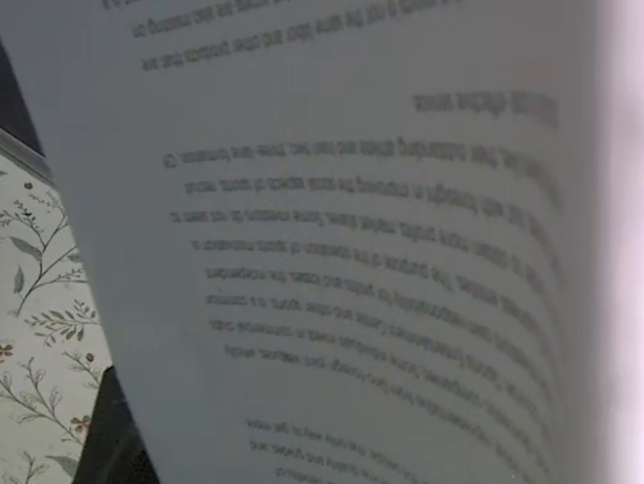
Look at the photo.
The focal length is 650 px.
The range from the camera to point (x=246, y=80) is 0.116 m.
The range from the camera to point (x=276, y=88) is 0.112 m.
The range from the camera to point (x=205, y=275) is 0.145 m.
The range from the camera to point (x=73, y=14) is 0.145 m.
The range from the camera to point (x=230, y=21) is 0.115 m.
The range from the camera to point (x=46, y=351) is 0.618 m.
